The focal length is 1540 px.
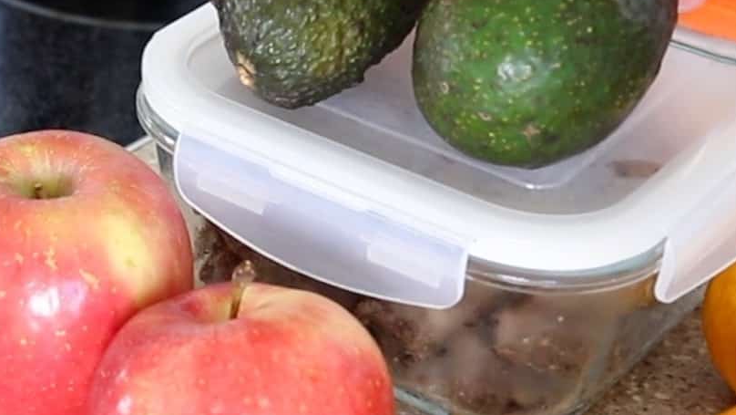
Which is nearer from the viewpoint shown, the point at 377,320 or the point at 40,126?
the point at 377,320

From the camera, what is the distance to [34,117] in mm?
869

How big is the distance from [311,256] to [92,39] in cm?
45

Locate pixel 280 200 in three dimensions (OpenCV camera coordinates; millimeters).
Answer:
(-32, -3, 552)

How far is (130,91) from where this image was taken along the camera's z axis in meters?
0.90

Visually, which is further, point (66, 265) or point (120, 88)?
point (120, 88)

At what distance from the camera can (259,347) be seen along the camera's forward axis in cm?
47

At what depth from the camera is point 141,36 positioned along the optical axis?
3.16 feet

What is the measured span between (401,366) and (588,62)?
140 millimetres

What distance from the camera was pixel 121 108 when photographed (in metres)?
0.88

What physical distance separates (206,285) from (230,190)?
0.04 meters

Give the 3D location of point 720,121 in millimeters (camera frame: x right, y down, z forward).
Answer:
(130, -32, 583)

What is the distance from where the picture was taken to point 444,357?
56 centimetres

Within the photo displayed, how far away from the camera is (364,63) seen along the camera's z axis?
0.54 meters

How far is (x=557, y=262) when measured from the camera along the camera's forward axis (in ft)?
1.67

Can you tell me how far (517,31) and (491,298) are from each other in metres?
0.09

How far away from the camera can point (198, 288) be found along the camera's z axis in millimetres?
544

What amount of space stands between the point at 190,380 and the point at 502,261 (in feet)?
0.37

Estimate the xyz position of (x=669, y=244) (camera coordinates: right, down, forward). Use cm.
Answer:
(10, 1, 53)

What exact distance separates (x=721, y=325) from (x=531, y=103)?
15 centimetres
